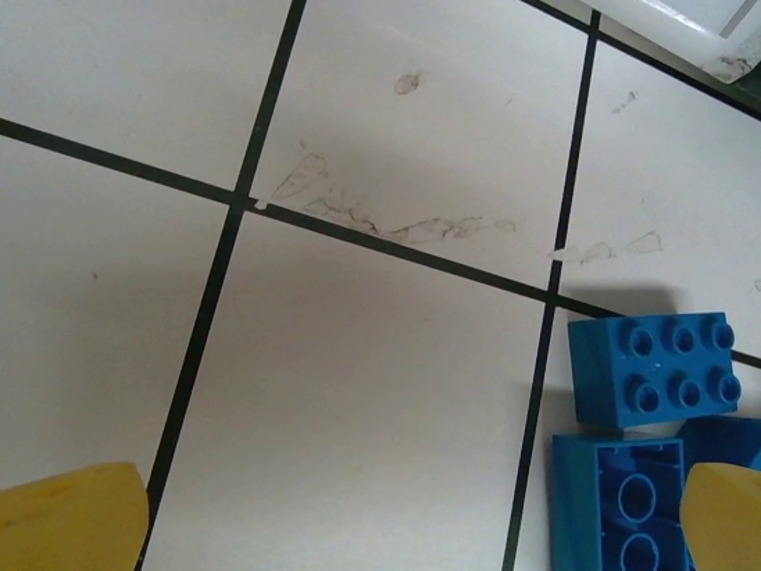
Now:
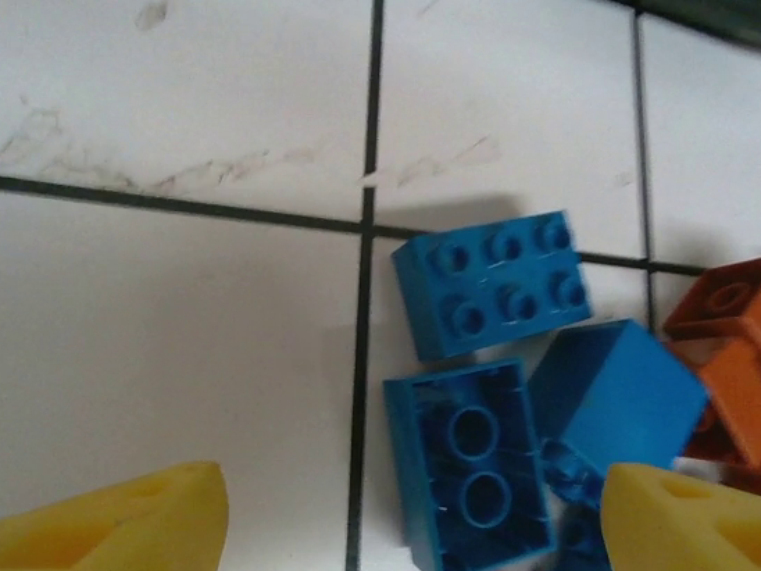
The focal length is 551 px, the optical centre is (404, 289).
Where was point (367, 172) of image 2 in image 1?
[557, 248]
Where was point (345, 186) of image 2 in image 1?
[538, 257]
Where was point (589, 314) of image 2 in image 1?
[735, 408]
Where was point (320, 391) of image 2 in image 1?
[498, 435]
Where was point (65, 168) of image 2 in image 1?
[326, 207]
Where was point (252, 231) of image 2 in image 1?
[462, 285]
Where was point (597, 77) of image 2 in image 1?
[748, 190]
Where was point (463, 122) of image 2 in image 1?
[637, 215]
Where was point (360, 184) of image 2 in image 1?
[550, 257]
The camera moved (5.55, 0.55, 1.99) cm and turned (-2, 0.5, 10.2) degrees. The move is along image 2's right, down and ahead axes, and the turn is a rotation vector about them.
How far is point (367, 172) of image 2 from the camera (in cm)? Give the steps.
Same point in image 1: (557, 248)
Lens distortion: small
Without the rotation = (557, 248) rotated by (2, -0.5, -10.2) degrees = (541, 203)
Parallax in x = 541 - 367 = 174 px
Pixels from centre = 541 - 404 = 137 px
Depth = (focal length * move right - pixels from centre * move ahead) / parallax = (551 * 5.55 - 137 * 1.99) / 174 = (3058.05 - 272.63) / 174 = 2785.42 / 174 = 16.0 cm
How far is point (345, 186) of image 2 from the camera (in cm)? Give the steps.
Same point in image 1: (538, 257)
Lens distortion: small
Without the rotation = (538, 257) rotated by (2, -0.5, -10.2) degrees = (524, 215)
Parallax in x = 524 - 345 = 179 px
Pixels from centre = 524 - 404 = 120 px
Depth = (focal length * move right - pixels from centre * move ahead) / parallax = (551 * 5.55 - 120 * 1.99) / 179 = (3058.05 - 238.8) / 179 = 2819.25 / 179 = 15.8 cm
